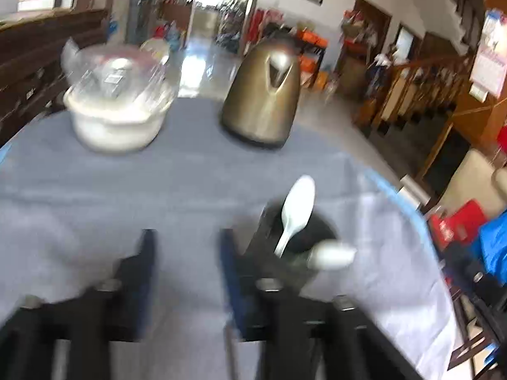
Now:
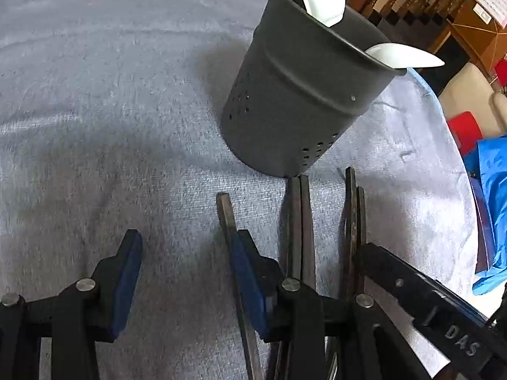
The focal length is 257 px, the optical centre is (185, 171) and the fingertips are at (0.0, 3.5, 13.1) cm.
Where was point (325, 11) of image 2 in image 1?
[296, 224]
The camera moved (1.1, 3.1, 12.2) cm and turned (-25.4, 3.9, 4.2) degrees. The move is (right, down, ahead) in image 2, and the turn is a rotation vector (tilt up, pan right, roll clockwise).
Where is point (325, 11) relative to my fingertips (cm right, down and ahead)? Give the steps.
Match in image 1: (296, 224)
Lens distortion: too large to triangulate
Depth ≈ 11.1 cm
Right of the camera ≈ 8.1 cm
Down from the camera ≈ -9.3 cm
From the fingertips = (right, down, depth) - fingertips = (8.1, -9.3, 11.1) - (0.0, 3.5, 13.1) = (8.1, -12.8, -2.0) cm
Between the fingers? no
